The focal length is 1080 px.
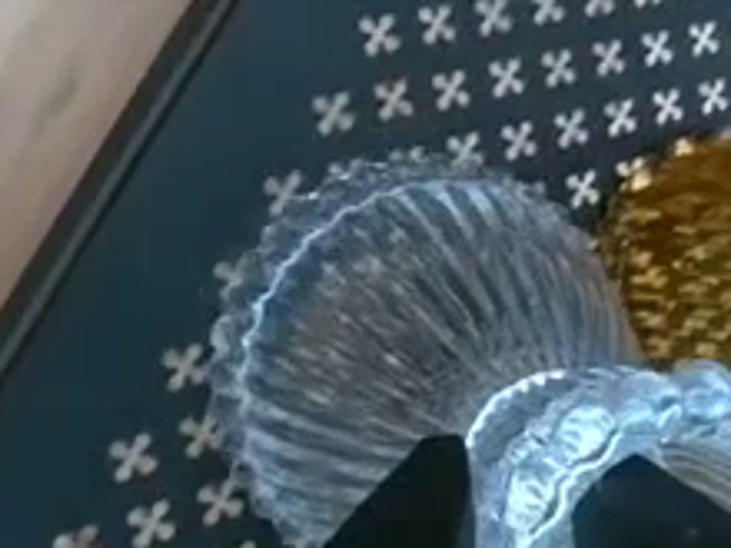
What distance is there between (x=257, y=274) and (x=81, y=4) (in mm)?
161

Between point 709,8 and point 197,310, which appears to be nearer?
point 197,310

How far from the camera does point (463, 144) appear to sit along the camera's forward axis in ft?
0.62

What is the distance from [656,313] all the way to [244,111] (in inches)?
3.06

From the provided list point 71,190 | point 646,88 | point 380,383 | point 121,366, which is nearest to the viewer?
point 380,383

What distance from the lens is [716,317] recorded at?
178mm

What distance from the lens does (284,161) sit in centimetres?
17.7

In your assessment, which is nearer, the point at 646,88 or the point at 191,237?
the point at 191,237

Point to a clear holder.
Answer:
[446,343]

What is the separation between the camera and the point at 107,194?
169 millimetres

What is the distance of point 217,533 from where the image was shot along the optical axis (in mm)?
174

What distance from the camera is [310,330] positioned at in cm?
14.4

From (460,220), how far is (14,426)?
7.2 centimetres

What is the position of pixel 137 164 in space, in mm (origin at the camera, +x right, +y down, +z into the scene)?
(-35, -17, 168)

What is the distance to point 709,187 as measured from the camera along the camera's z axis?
0.19 meters

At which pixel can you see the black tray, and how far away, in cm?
(134, 473), 16.8 cm

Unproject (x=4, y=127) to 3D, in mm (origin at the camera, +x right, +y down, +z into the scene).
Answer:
(-94, -38, 290)

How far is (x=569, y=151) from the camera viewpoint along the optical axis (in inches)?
7.74
